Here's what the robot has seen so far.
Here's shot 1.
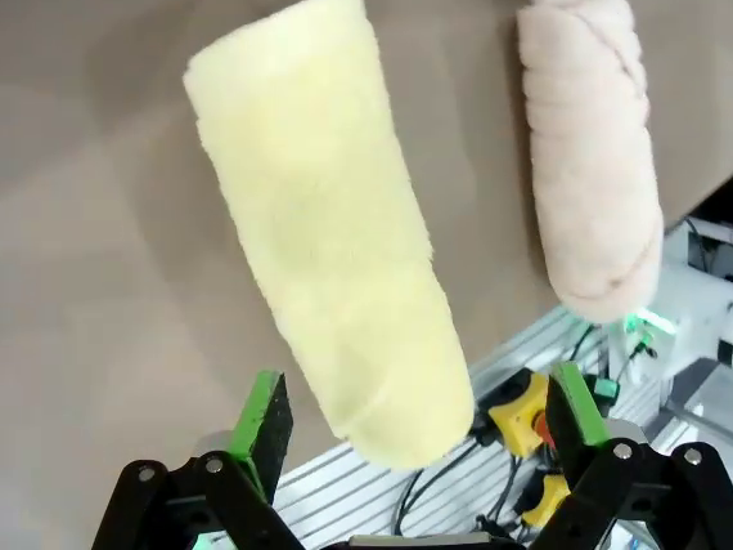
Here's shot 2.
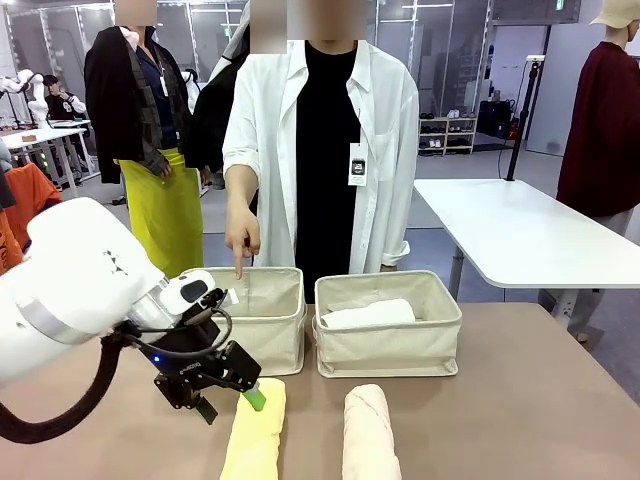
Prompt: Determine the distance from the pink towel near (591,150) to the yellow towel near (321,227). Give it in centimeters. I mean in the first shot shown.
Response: 16.6

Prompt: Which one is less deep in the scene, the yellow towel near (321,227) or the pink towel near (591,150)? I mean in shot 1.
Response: yellow towel

